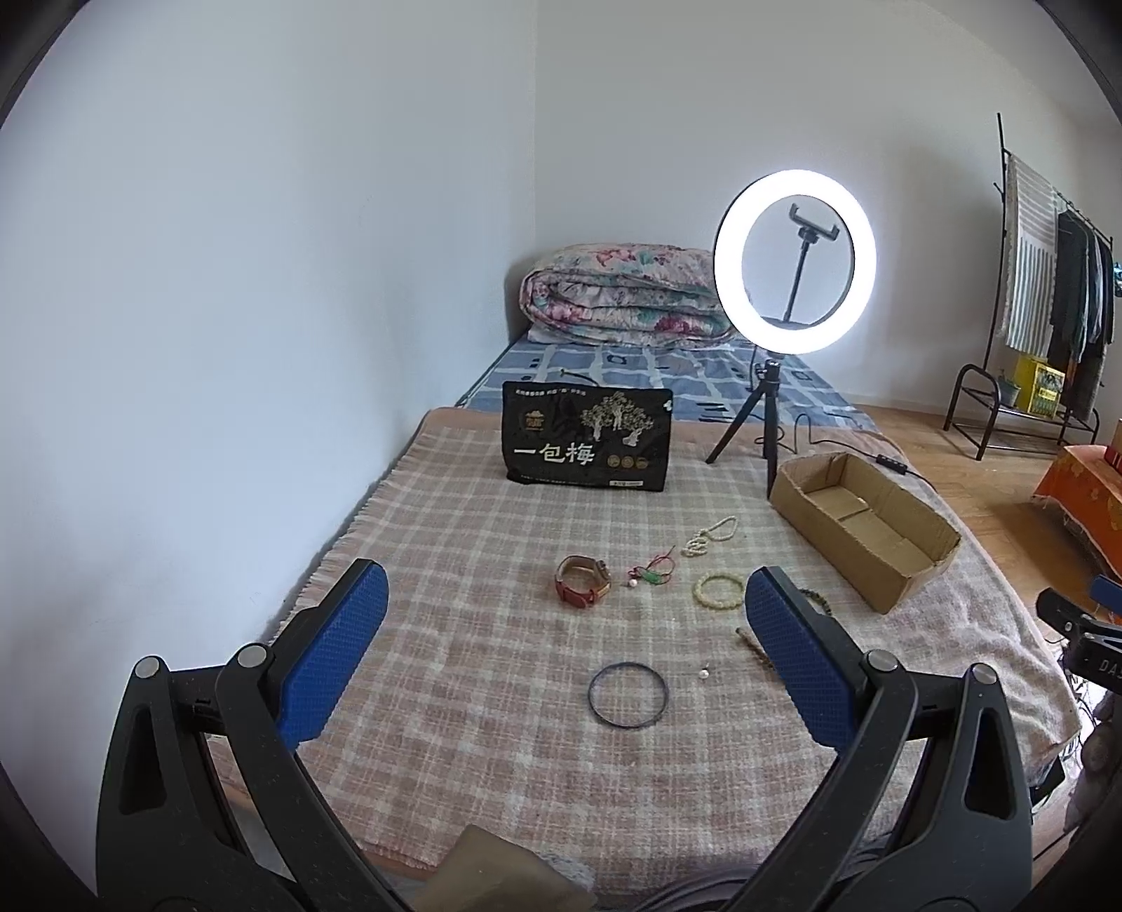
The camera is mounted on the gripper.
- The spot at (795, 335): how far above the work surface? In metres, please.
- 0.234 m
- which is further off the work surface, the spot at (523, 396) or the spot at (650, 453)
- The spot at (523, 396)
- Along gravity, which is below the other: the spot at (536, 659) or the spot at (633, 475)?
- The spot at (536, 659)
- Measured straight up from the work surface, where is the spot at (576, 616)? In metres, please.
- 0.000 m
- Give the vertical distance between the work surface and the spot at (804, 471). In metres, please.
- 0.043 m
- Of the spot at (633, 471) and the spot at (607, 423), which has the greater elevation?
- The spot at (607, 423)
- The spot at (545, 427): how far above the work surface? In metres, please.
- 0.082 m
